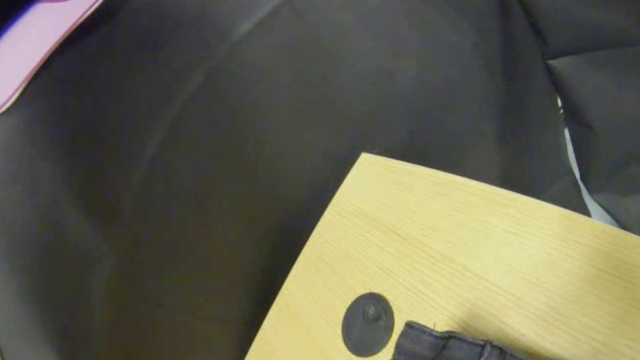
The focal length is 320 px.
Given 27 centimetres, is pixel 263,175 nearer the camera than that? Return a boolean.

false

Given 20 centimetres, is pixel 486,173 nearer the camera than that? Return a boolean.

false

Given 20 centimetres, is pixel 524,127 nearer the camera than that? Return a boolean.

false

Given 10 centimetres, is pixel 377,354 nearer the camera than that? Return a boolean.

false

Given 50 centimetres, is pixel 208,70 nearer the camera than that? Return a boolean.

true

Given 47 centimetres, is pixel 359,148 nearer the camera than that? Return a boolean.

true

